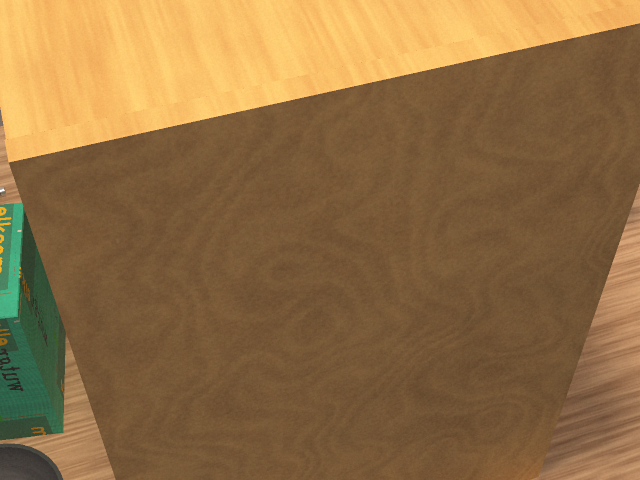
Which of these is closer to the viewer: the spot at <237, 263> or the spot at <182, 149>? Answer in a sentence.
Of the spot at <237, 263> and the spot at <182, 149>, the lower depth value goes to the spot at <182, 149>.
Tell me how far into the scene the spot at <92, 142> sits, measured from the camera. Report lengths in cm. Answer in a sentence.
The estimated depth of the spot at <92, 142> from the camera is 38.3 cm.
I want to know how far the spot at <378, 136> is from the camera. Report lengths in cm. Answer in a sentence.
The range from the camera to the spot at <378, 136> is 42.9 cm.
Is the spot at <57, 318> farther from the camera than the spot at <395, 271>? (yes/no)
Yes.
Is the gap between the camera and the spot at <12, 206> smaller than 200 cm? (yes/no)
Yes.
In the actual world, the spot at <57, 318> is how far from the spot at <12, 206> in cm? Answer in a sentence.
The segment joining the spot at <57, 318> and the spot at <12, 206> has a length of 12.0 cm.
